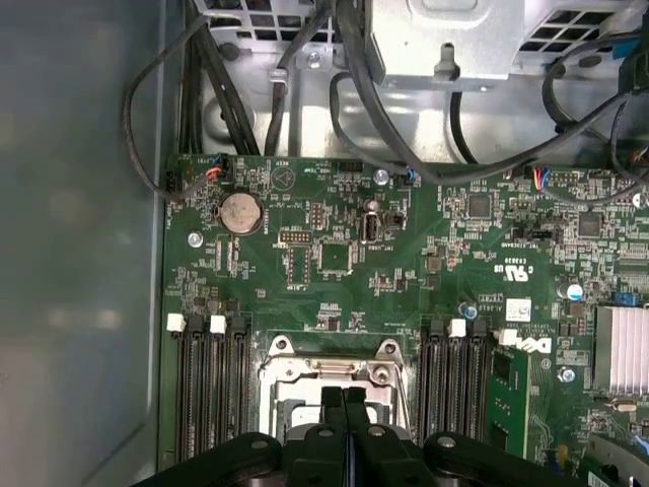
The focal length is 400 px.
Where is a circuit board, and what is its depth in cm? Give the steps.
Pixel: (485, 276)
Opposite edges: (164, 311), (596, 315)
Apparent span = √((596 - 164)² + (315 - 311)²) = 432 px
True span ≈ 22.5 cm
Depth = focal length × true span / apparent span = 400 × 22.5 / 432 = 20.8 cm
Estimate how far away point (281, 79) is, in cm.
21.7
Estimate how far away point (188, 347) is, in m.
0.203
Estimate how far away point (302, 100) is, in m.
0.221
